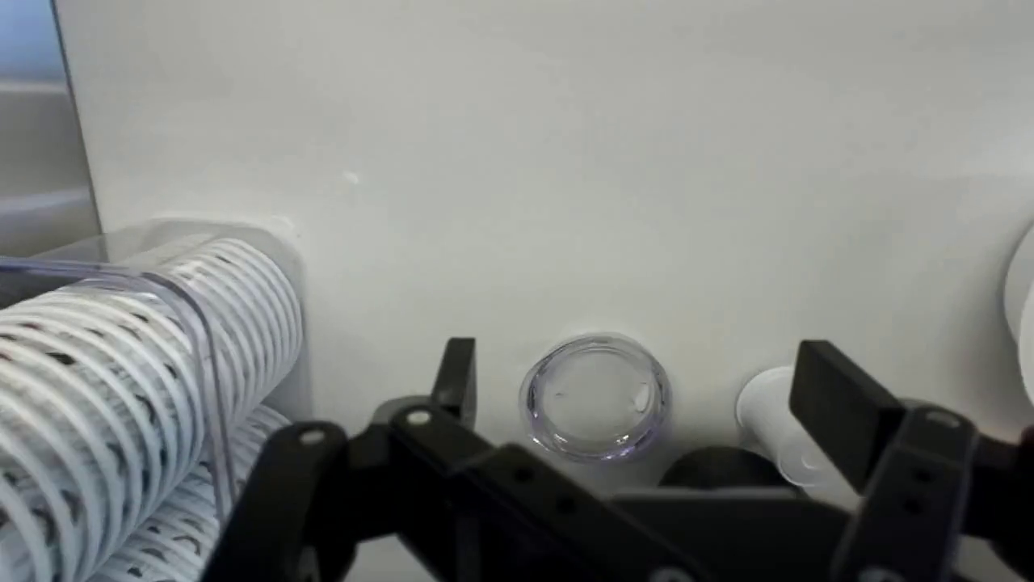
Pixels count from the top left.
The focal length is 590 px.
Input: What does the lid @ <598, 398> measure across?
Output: About 8.3 centimetres across.
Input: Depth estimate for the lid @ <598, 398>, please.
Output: I'd say 33.1 centimetres.
